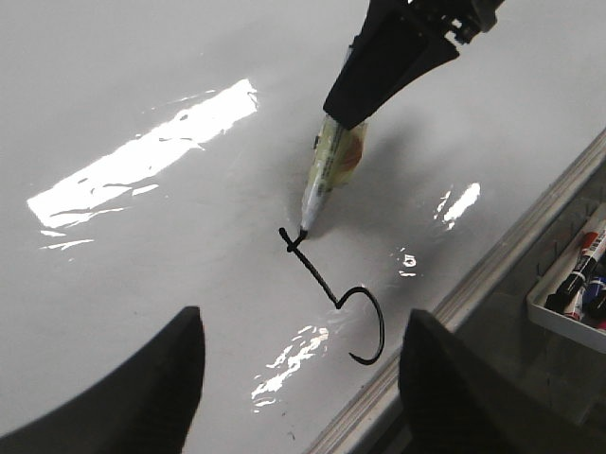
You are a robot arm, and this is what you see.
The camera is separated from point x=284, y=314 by 0.268 m.
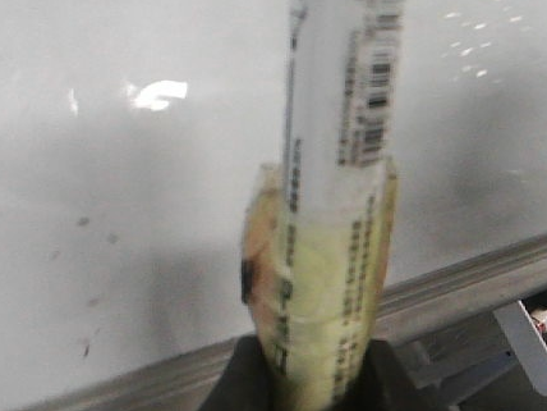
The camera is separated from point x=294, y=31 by 0.074 m.
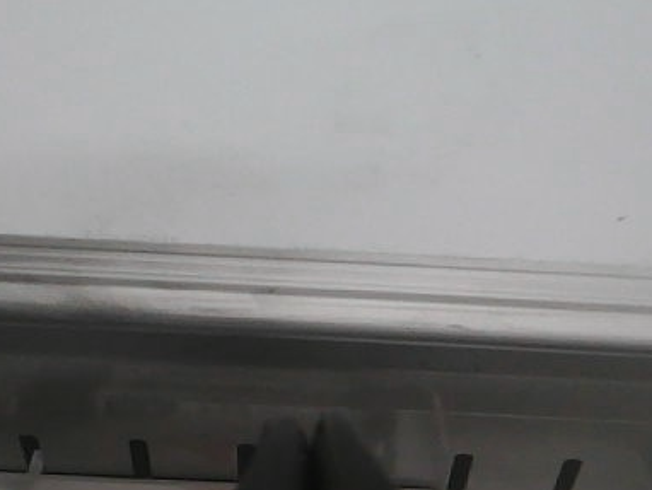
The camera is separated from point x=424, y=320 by 0.197 m.
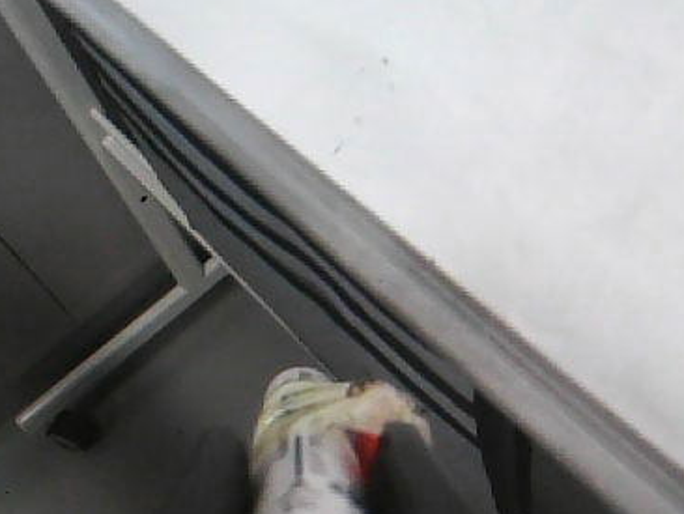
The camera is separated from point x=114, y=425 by 1.260 m.
